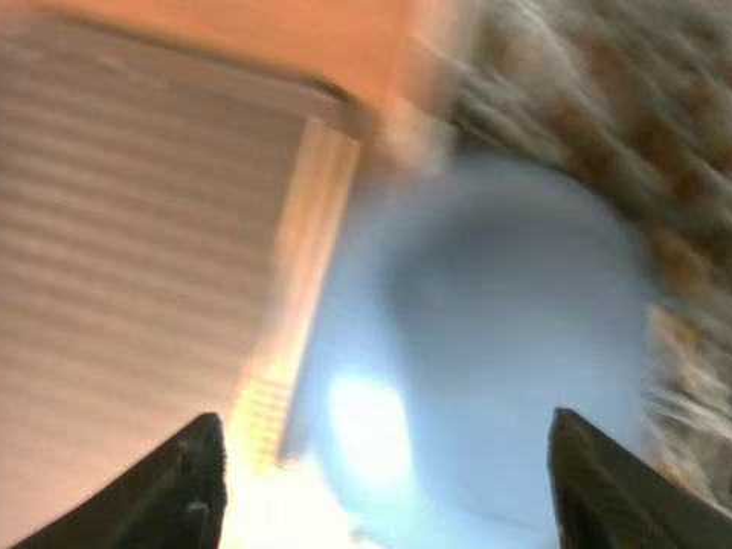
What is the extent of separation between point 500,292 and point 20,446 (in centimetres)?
33.5

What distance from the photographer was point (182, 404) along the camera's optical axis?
0.330 metres

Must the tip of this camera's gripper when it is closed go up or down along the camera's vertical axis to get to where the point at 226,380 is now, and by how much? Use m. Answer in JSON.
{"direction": "down", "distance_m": 0.035}

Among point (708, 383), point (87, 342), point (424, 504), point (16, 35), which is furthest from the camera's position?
point (16, 35)

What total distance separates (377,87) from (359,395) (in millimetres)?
234

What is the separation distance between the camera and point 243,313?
0.332 metres

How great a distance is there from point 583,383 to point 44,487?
0.341 m

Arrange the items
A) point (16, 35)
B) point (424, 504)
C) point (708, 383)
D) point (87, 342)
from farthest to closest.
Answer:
point (16, 35) > point (87, 342) > point (708, 383) > point (424, 504)

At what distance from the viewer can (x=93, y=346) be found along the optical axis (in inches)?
13.36

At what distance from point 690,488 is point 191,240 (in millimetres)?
353

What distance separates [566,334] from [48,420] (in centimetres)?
33.1

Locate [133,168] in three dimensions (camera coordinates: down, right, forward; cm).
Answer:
(-7.3, -16.0, 34.9)

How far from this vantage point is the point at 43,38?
36.4cm

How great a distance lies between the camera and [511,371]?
0.190m

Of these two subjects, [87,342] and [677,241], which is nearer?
[677,241]

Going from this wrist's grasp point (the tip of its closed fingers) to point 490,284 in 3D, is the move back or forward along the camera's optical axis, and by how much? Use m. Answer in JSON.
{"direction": "forward", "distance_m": 0.090}

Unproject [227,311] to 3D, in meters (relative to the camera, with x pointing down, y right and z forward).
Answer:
(0.025, -0.091, 0.333)

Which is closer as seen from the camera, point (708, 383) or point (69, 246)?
point (708, 383)

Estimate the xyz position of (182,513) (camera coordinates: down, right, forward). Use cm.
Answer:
(3.3, -2.5, 6.9)

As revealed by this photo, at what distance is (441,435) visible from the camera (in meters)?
0.182

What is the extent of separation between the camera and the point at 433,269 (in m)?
0.184

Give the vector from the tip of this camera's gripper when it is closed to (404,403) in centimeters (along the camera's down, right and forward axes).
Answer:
(1.2, 1.0, 8.5)

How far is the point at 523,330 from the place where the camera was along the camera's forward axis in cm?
19.1

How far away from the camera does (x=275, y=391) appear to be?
325 millimetres

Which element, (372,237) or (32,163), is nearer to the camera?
(372,237)

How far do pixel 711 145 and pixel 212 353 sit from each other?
0.352 m

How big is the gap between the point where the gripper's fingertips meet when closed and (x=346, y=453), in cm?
9.9
